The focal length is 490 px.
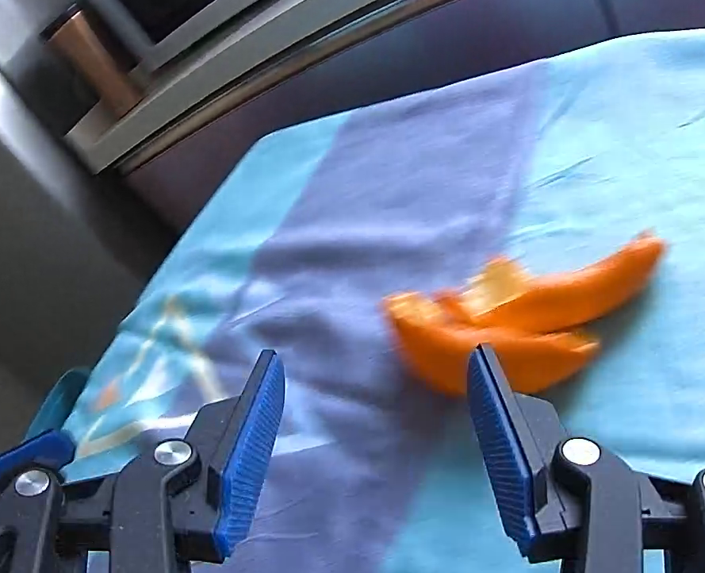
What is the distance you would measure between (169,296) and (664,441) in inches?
13.03

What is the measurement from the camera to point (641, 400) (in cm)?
13.6

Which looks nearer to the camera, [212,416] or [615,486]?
[615,486]

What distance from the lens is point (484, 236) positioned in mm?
221

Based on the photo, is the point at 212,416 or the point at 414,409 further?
the point at 414,409

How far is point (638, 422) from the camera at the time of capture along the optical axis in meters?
0.132

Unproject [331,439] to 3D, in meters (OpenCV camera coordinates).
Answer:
(-0.009, 0.064, 0.196)

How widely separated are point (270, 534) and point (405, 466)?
0.213 feet

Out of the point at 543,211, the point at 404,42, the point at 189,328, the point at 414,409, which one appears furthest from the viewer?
the point at 404,42

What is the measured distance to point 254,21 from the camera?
0.570 m

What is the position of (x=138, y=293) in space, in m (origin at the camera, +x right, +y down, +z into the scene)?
(-0.372, 0.018, 0.787)

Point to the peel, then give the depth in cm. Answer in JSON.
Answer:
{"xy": [520, 320], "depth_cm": 16.3}

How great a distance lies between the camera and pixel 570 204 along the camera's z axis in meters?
0.202

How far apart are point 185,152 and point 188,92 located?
10.1cm

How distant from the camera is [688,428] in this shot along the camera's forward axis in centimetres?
12.0

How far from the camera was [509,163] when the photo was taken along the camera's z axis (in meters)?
0.241

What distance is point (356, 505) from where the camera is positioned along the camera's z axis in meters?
0.170

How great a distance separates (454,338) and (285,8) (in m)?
0.498
